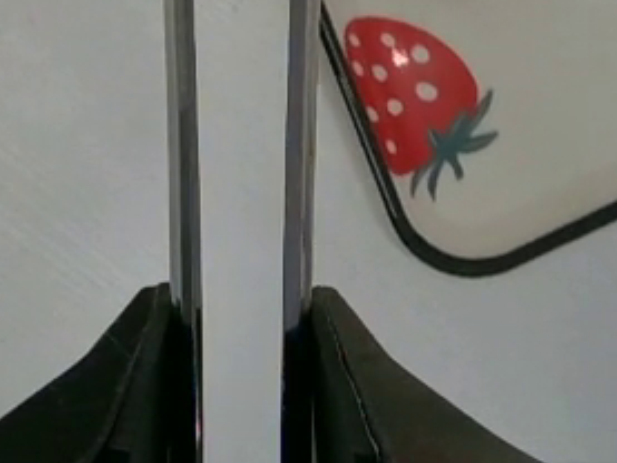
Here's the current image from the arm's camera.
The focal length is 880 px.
When pixel <43, 444> and pixel <477, 232> are compared by camera distance, the farther is pixel <477, 232>.
Measured from the camera, pixel <573, 415> is 446 millimetres away.
The z-distance from the camera to the tray near <611, 25> is 394 millimetres.
The distance between the lens and pixel <234, 346> is 398 millimetres.
The tray near <611, 25> lies at a distance from pixel <477, 232> of about 110 millimetres.
Along the camera's viewing axis, pixel <606, 188> is 412 millimetres out.
The range from the camera to pixel <551, 172> is 405 millimetres.
